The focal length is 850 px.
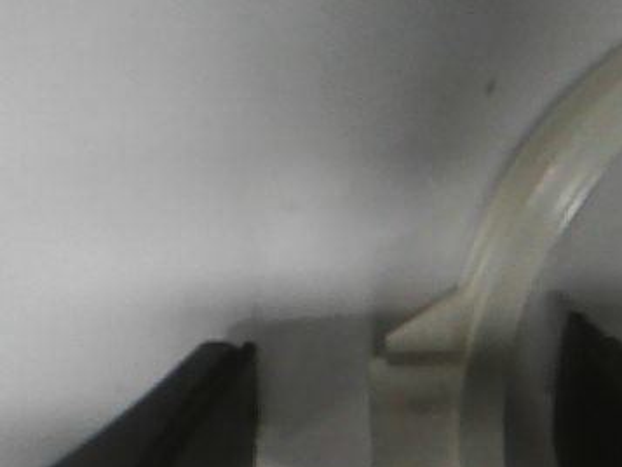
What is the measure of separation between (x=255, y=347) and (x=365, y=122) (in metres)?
0.04

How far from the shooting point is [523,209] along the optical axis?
0.11 meters

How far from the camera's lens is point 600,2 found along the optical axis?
0.12 meters

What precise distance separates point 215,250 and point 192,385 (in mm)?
28

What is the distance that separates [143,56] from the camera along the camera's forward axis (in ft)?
0.42

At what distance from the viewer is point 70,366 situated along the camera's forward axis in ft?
0.45

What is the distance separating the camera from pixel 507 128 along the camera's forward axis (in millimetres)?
126

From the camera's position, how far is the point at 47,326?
135 millimetres

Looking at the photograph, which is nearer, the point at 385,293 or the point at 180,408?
the point at 180,408

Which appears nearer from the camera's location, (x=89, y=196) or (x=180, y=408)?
(x=180, y=408)

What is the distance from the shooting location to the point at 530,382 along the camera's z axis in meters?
0.13

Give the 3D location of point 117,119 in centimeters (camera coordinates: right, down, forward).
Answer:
(-2.8, -1.7, 12.9)

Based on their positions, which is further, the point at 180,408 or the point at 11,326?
the point at 11,326

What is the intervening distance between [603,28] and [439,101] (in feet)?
0.09

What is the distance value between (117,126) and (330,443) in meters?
0.06

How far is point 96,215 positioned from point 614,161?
0.08 metres

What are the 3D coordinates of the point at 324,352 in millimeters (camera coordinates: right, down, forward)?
(2, 18, 134)

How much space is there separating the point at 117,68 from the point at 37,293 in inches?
1.41

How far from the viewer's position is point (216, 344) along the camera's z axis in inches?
4.81

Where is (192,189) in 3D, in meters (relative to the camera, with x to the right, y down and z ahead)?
(-0.018, -0.007, 0.130)

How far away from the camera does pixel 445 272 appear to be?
130 mm
